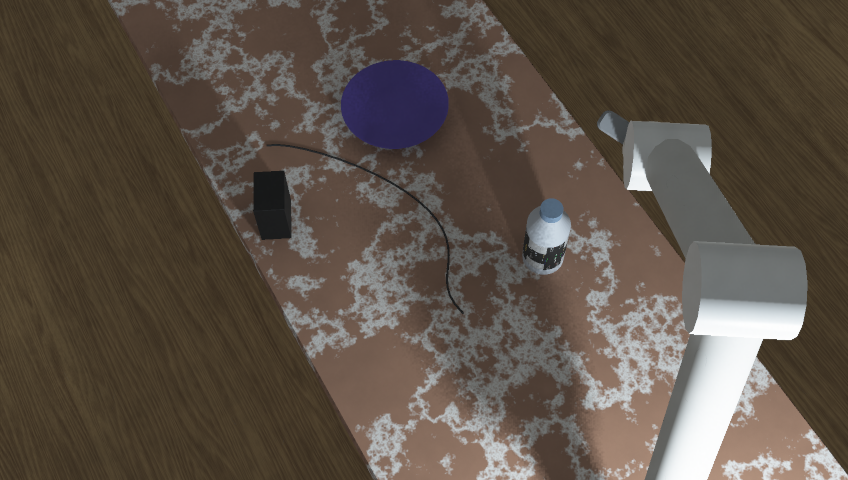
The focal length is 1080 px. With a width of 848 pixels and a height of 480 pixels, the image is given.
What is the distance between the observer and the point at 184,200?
254.9 centimetres

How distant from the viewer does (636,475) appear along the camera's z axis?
1381 mm

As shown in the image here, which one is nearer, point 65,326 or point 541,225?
point 541,225

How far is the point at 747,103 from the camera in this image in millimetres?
2664

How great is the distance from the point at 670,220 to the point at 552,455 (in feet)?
1.691

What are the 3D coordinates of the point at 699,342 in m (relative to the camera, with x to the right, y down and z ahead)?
(0.222, 0.083, 0.873)

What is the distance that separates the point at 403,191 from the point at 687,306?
2.544 ft

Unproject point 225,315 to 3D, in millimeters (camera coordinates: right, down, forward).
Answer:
(-442, 168, 2408)

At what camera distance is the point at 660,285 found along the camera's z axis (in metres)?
1.507

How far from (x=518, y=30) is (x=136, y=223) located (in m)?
1.072

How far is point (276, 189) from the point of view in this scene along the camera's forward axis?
4.888 feet

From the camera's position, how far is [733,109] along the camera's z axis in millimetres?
2656

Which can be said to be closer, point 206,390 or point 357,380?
point 357,380

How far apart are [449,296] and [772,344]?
113.6cm

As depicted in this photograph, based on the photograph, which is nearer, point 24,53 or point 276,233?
point 276,233

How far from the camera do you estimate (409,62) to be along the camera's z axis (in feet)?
5.470

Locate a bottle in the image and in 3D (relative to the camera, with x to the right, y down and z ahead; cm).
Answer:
(546,237), at (16.2, -0.3, 143.0)

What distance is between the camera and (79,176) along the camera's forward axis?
2.584 metres
